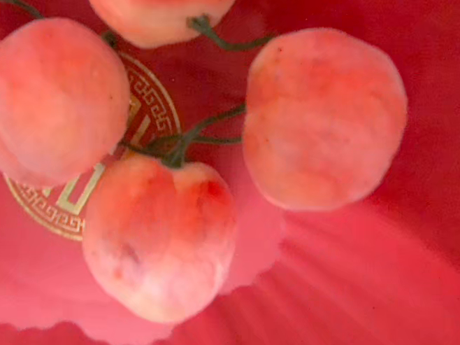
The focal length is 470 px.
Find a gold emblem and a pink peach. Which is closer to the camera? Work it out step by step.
Gold emblem: at (55, 206), depth: about 15.6 cm
Pink peach: at (325, 103), depth: about 10.3 cm
Compare the depths: 10.3 < 15.6
Closer to the camera: pink peach
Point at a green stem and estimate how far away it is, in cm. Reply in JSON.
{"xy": [199, 24], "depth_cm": 11.6}
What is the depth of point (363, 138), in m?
0.103
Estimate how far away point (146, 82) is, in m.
0.144
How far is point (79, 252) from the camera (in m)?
0.159
